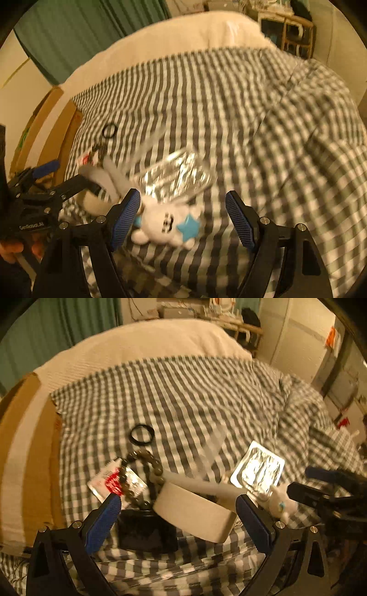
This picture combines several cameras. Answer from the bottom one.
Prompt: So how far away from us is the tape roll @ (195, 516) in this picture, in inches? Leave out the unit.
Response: 3.8

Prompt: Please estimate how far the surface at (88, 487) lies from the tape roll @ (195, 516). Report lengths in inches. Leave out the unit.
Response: 6.0

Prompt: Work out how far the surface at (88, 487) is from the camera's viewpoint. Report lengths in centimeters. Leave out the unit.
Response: 16.4

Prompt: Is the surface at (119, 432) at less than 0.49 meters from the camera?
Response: Yep.

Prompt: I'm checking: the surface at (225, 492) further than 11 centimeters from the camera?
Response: Yep.

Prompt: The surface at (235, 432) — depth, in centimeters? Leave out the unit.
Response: 21.5

